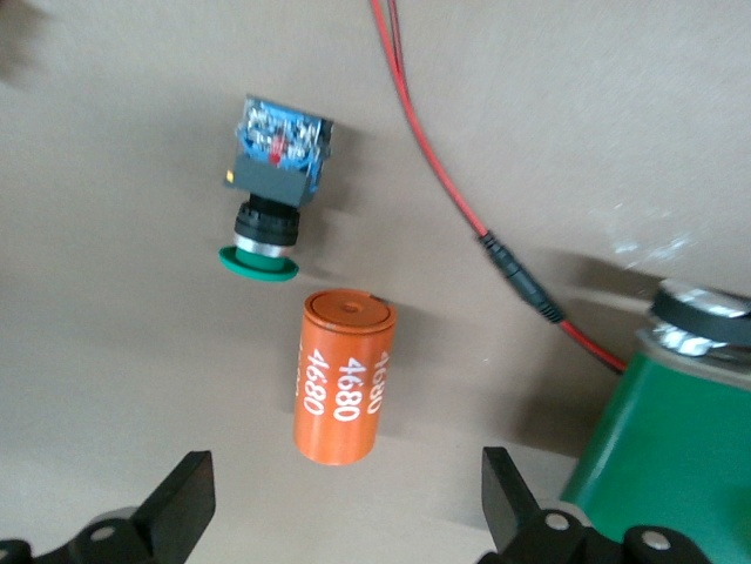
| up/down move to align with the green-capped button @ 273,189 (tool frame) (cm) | up by 10.1 |
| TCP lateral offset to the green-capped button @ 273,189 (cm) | left by 3.6 |
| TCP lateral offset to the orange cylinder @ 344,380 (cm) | left by 0.6 |
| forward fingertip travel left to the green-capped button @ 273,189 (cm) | 4.4 |
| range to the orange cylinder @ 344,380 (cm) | 21.6 |
